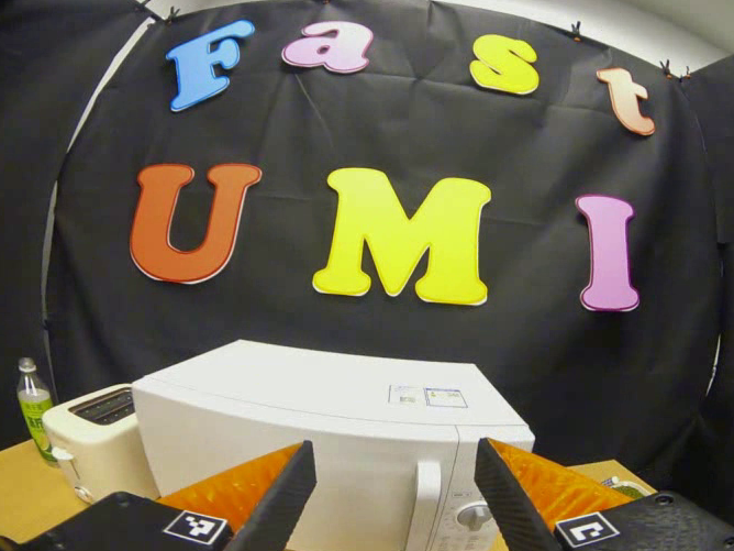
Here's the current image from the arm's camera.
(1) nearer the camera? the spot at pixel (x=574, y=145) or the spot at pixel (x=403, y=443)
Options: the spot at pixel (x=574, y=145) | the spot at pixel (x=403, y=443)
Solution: the spot at pixel (x=403, y=443)
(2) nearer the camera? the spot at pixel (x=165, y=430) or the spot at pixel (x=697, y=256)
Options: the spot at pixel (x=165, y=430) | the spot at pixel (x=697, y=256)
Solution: the spot at pixel (x=165, y=430)
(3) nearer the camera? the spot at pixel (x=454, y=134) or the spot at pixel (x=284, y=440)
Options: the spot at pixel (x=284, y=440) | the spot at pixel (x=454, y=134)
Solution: the spot at pixel (x=284, y=440)
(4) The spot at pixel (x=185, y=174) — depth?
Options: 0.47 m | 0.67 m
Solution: 0.67 m
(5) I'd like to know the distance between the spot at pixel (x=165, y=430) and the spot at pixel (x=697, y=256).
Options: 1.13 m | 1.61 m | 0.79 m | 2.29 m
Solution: 1.13 m
